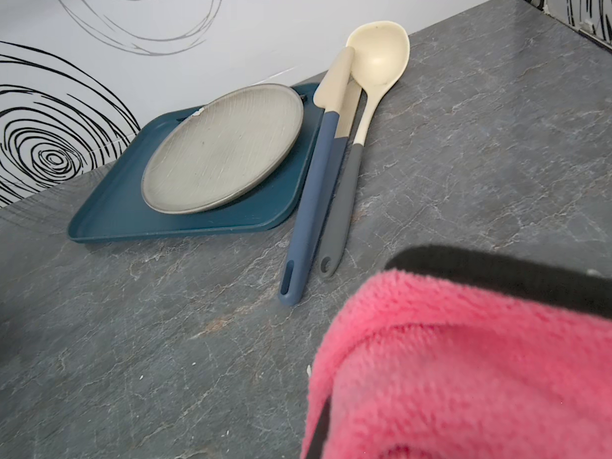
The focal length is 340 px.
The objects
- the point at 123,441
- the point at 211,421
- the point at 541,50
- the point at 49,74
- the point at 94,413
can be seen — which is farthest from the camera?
the point at 49,74

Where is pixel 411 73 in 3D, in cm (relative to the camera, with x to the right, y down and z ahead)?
(12.9, -17.7, 38.5)

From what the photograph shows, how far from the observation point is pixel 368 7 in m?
0.45

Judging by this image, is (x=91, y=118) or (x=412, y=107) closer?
(x=412, y=107)

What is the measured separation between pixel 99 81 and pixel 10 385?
0.37 metres

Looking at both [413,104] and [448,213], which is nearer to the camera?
[448,213]

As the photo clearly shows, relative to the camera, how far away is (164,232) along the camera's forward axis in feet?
1.23

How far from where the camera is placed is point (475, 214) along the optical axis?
0.24 meters

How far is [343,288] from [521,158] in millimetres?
180

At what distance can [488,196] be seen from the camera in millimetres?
246

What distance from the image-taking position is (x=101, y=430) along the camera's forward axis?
0.919 ft

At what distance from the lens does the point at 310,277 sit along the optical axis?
27.4 centimetres

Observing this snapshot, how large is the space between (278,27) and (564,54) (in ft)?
1.18

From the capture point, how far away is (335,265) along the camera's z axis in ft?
0.87

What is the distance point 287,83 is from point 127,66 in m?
0.22

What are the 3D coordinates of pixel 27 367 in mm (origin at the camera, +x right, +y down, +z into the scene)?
(-249, 117, 359)

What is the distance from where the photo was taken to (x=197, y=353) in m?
0.28
